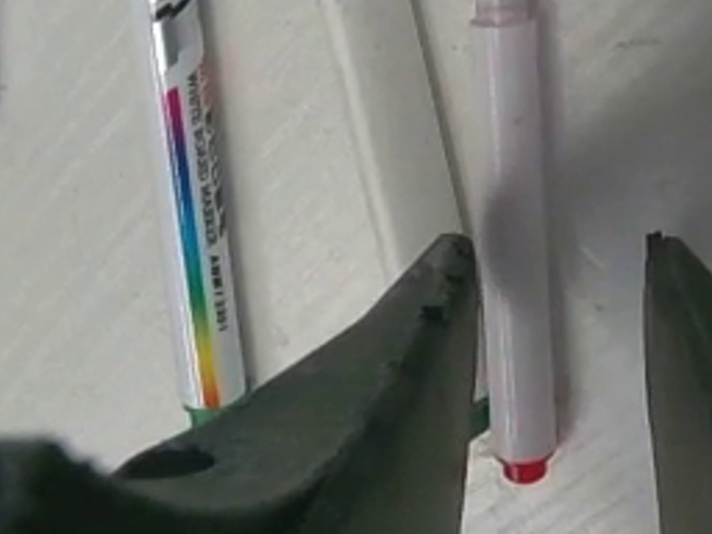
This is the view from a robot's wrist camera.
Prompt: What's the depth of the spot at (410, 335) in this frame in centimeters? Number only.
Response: 10.7

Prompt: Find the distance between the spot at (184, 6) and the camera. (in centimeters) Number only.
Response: 16.9

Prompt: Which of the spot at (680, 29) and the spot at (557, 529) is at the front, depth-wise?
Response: spot at (680, 29)

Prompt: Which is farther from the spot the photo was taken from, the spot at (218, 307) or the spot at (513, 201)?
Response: spot at (218, 307)

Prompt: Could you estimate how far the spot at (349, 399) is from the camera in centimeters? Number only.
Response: 9.2

